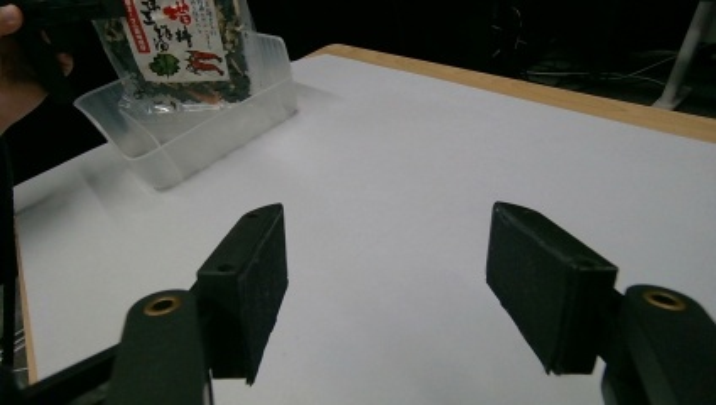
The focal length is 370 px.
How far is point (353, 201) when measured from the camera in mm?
340

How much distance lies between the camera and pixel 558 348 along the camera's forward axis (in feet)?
0.24

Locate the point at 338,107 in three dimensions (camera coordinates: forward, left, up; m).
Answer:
(0.487, 0.025, 0.126)

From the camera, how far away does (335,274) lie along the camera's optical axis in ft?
0.93

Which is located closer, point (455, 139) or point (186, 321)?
point (186, 321)

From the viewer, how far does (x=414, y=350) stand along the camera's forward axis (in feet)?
0.74

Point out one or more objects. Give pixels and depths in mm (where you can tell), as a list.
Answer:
- packet (173,39): 391 mm
- tub (195,127)

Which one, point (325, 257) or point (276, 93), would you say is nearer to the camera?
point (325, 257)

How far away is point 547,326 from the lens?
2.96 inches

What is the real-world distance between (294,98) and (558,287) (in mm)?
456

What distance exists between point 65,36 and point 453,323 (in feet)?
1.61

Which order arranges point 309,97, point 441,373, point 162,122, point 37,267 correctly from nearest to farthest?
point 441,373 < point 37,267 < point 162,122 < point 309,97

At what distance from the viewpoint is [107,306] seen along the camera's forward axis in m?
0.30

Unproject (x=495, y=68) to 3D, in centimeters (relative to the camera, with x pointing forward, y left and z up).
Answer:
(167.6, -63.4, 61.4)

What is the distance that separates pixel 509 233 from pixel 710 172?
31.2 centimetres

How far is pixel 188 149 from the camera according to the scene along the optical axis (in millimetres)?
412

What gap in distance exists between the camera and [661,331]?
0.185 ft

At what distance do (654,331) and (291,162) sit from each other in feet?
1.24
